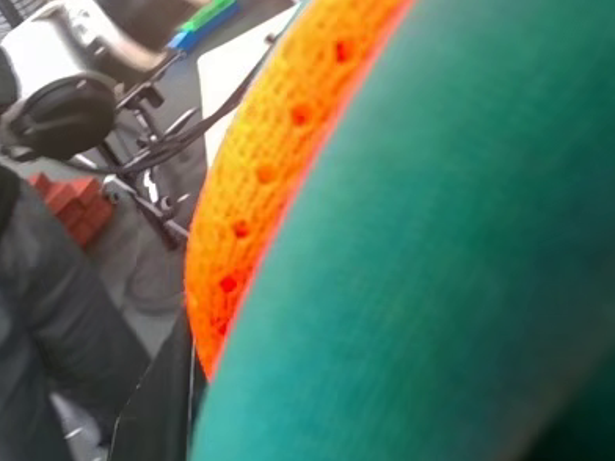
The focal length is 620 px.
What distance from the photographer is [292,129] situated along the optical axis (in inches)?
2.74

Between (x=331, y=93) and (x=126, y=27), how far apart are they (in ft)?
0.959

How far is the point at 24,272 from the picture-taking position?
2.192 ft

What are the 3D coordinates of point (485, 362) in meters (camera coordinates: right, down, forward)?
(0.016, 0.012, 0.059)

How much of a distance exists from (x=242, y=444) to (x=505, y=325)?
2.7cm

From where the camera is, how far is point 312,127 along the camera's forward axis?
0.069m

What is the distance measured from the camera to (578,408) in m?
0.065

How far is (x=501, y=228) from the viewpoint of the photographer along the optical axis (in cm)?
5.7

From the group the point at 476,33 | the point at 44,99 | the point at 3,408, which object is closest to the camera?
the point at 476,33

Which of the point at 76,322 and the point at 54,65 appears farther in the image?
the point at 76,322

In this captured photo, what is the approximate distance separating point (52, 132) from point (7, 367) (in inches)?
16.08

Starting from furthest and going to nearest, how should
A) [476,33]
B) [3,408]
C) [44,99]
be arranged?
1. [3,408]
2. [44,99]
3. [476,33]

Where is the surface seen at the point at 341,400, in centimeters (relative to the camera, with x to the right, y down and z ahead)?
(0.3, 1.6, 5.8)

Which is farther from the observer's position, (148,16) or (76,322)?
(76,322)

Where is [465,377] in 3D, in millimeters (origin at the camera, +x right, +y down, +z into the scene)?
(14, 14, 59)

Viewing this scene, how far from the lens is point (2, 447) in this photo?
0.629 m

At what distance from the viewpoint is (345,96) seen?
64 mm

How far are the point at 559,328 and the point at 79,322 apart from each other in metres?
0.768

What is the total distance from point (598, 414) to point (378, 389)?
0.076 feet

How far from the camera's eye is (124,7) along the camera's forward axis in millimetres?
319

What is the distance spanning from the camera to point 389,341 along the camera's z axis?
58 millimetres

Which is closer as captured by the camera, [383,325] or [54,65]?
[383,325]
